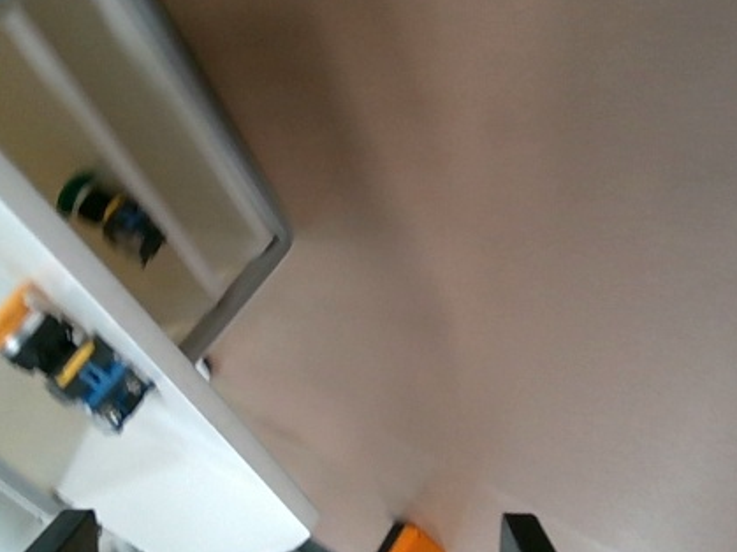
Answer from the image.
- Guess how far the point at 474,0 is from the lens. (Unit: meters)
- Looks like 0.330m.
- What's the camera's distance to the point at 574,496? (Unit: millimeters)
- Close to 634mm.
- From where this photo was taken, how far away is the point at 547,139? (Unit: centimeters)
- I'd estimate 36.4cm.
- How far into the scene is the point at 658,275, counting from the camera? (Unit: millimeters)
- Maybe 388mm.
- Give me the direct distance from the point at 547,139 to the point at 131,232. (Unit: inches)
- Straight line: 11.8in.
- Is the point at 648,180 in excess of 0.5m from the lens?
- No.
